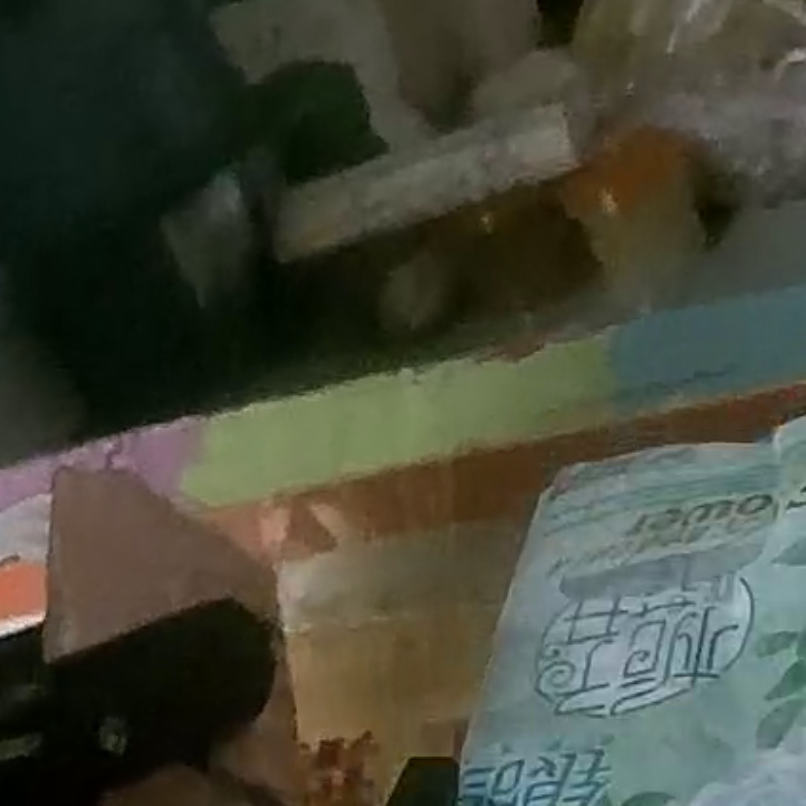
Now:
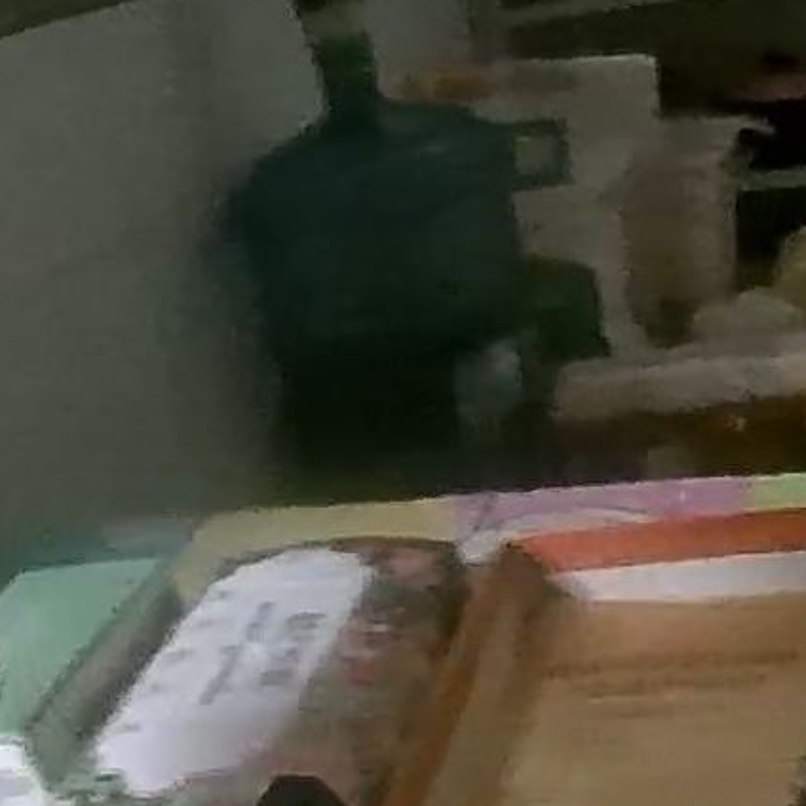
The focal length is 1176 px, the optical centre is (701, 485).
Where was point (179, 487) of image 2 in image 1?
out of view
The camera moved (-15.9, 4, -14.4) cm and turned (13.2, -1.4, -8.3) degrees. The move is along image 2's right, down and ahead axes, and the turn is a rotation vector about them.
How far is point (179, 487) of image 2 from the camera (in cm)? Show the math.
In image 1: out of view, so can't triangulate
Depth ≈ 89.8 cm
